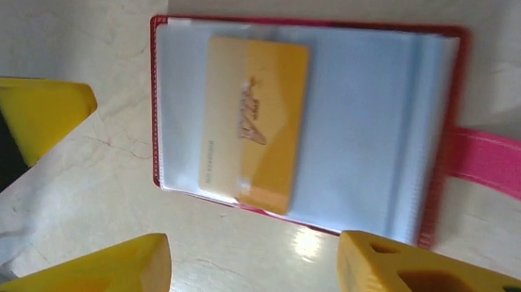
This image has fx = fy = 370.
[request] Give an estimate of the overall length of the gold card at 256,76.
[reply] About 3 in
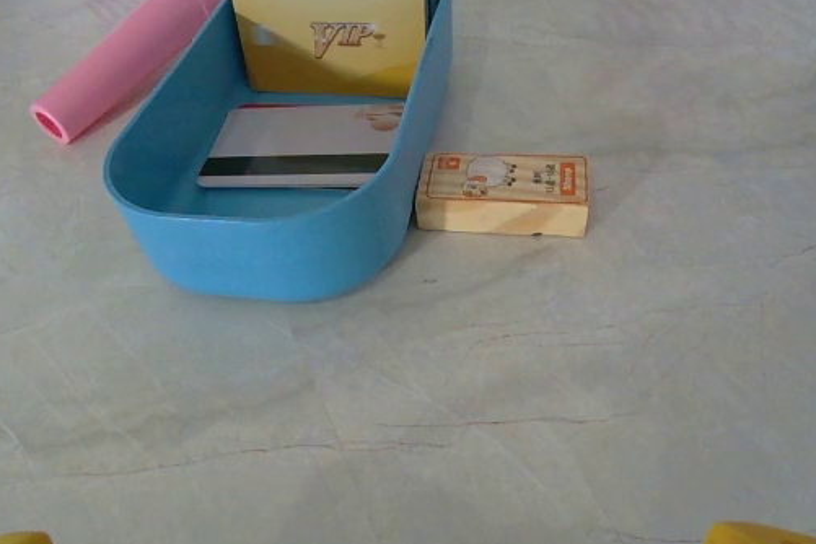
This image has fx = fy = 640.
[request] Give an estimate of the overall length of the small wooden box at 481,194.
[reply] About 2 in
